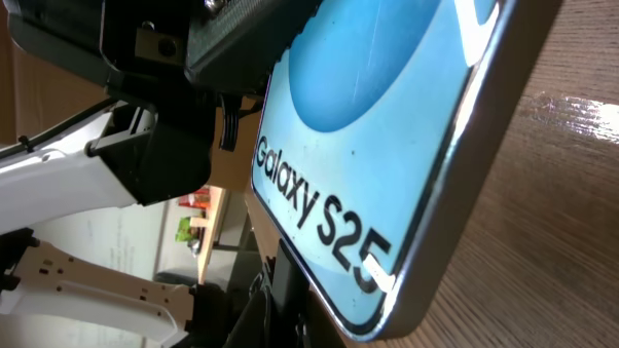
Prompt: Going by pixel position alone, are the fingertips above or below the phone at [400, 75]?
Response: Below

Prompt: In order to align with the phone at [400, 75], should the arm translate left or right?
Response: Right

